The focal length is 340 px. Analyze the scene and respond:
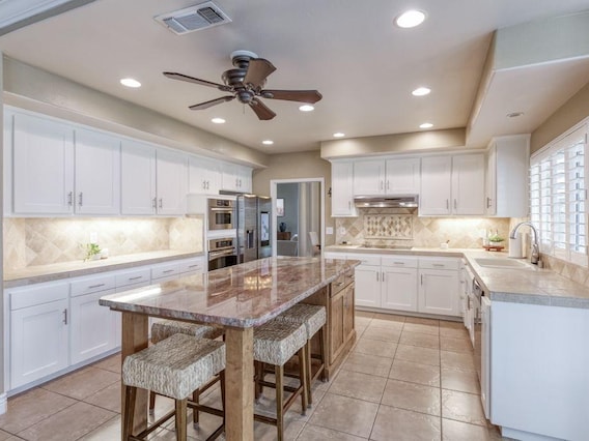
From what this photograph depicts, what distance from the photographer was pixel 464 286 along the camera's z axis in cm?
389

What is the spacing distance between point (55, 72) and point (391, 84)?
8.91 feet

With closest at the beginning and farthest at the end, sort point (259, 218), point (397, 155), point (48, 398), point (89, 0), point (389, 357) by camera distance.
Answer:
point (89, 0) < point (48, 398) < point (389, 357) < point (397, 155) < point (259, 218)

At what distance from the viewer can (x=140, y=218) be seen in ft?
14.1

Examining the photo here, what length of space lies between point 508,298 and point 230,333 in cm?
164

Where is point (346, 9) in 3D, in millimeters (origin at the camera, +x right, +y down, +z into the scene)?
(288, -1157, 1846)

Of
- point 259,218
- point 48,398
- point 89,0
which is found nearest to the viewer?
point 89,0

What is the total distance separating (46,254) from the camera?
3.33 meters

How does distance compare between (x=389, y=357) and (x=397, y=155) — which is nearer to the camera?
(x=389, y=357)

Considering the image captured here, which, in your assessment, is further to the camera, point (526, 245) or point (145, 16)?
point (526, 245)

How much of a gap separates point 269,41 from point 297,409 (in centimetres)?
250

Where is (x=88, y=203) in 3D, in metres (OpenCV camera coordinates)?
(-1.99, -0.16, 3.28)

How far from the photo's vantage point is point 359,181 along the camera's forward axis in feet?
16.4

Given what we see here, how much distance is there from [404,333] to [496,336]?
191 centimetres

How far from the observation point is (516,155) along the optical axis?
3.55 m

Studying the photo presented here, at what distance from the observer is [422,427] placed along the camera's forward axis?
217cm

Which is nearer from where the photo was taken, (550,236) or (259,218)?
(550,236)

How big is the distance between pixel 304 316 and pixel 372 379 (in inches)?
37.1

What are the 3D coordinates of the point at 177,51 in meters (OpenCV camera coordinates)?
(-0.80, -1.16, 2.33)

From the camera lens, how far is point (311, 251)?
266 inches

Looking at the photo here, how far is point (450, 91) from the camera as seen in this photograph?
9.82 feet

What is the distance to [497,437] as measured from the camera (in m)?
2.06

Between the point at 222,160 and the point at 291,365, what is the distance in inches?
130
